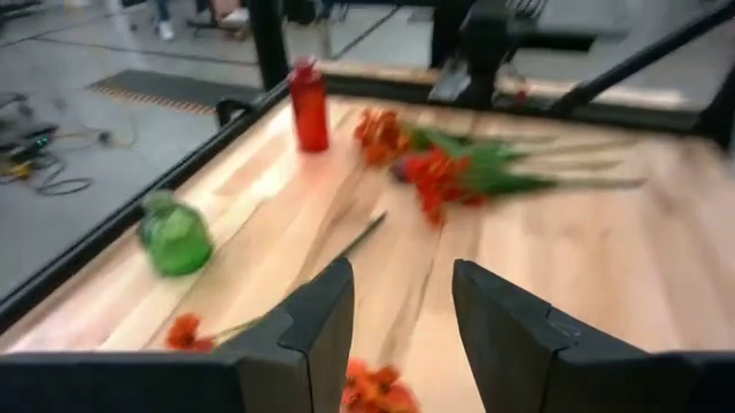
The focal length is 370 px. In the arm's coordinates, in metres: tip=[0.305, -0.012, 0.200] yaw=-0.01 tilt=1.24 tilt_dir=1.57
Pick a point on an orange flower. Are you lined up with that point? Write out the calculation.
Orange flower: at (182, 340)
Going straight down, the gripper lands: below the image
Gap right in the image ≈ -0.156 m
Gap up in the image ≈ 0.083 m
Image right, in the arm's axes = (cos(yaw), sin(yaw)) = (cos(-0.01), sin(-0.01)) = (1.000, -0.010)
Image up, in the arm's axes = (-sin(yaw), cos(yaw)) = (0.010, 1.000)
Move = gap right * image right + gap up * image up = -0.156 * (1.000, -0.010) + 0.083 * (0.010, 1.000) = (-0.155, 0.085) m
New position = tip + move = (0.305, -0.012) + (-0.155, 0.085) = (0.150, 0.073) m
Length of the move = sqrt((-0.155)^2 + 0.085^2) = 0.177 m
Lined up (within 0.02 m)? 0.177 >= 0.02, so no
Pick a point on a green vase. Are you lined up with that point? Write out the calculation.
Green vase: at (172, 230)
Going straight down, the gripper lands: below the image
Gap right in the image ≈ -0.209 m
Gap up in the image ≈ 0.199 m
Image right, in the arm's axes = (cos(yaw), sin(yaw)) = (cos(-0.01), sin(-0.01)) = (1.000, -0.010)
Image up, in the arm's axes = (-sin(yaw), cos(yaw)) = (0.010, 1.000)
Move = gap right * image right + gap up * image up = -0.209 * (1.000, -0.010) + 0.199 * (0.010, 1.000) = (-0.207, 0.201) m
New position = tip + move = (0.305, -0.012) + (-0.207, 0.201) = (0.098, 0.189) m
Length of the move = sqrt((-0.207)^2 + 0.201^2) = 0.289 m
Lined up (within 0.02 m)? 0.289 >= 0.02, so no
